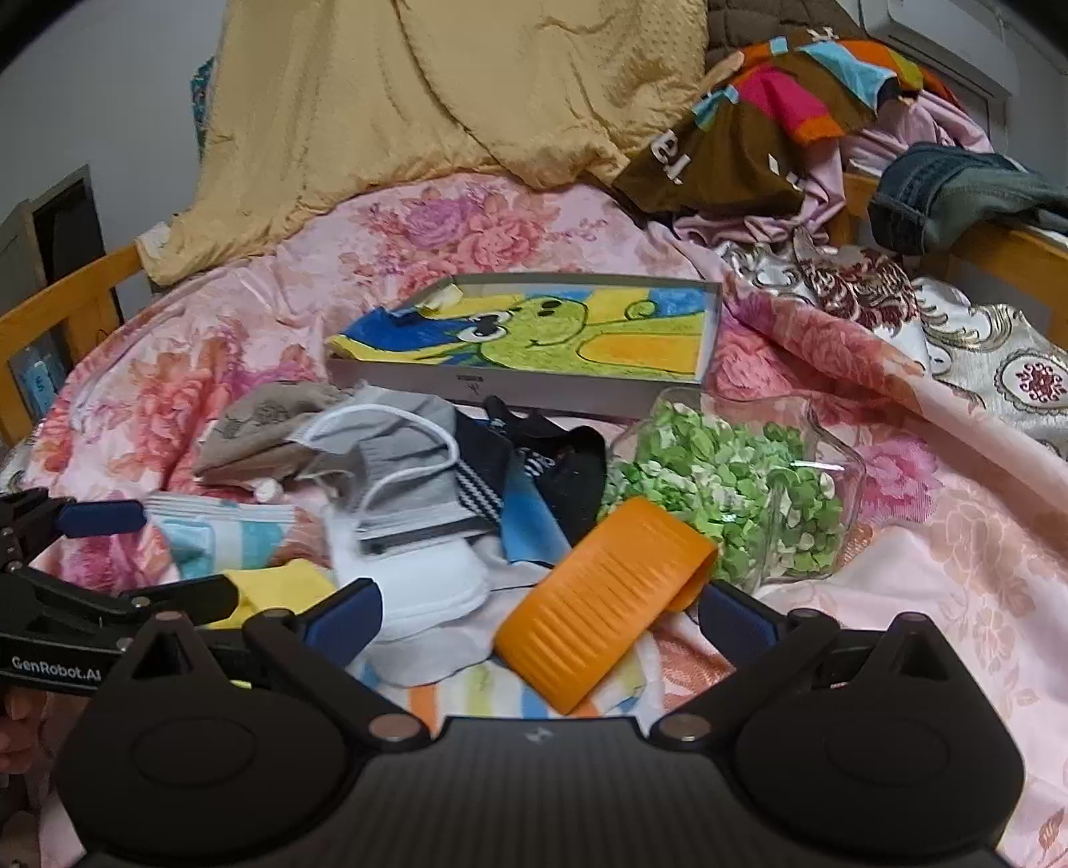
The orange lid: how wide? -> ~4.0 centimetres
The orange lid at (639,565) to the tan blanket at (335,101), how far? -> ~110.1 centimetres
Which is closest to the camera between the tan blanket and the orange lid? -> the orange lid
